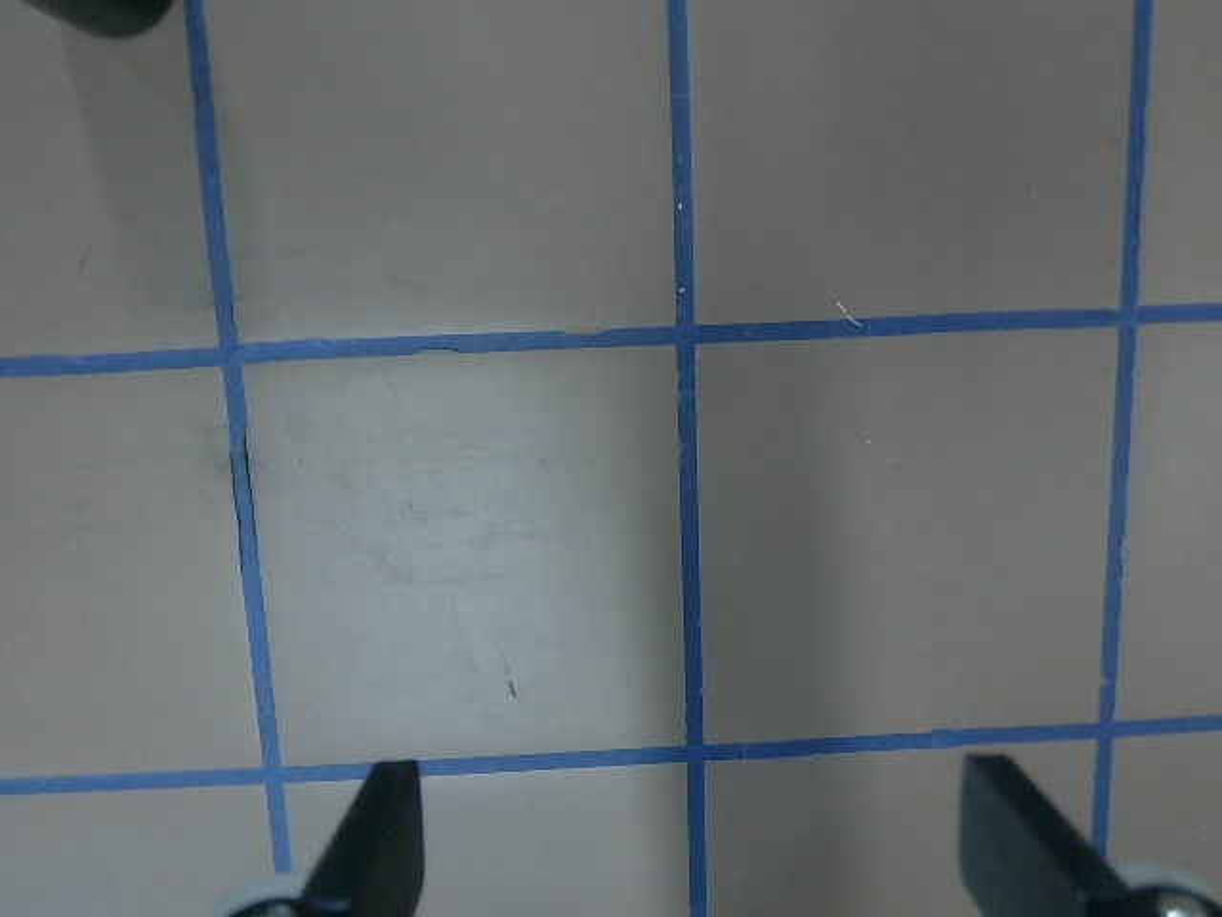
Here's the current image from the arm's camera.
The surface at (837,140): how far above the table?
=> ~0.0 cm
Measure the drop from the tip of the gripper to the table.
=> ~32.7 cm
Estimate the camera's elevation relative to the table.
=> ~47.6 cm
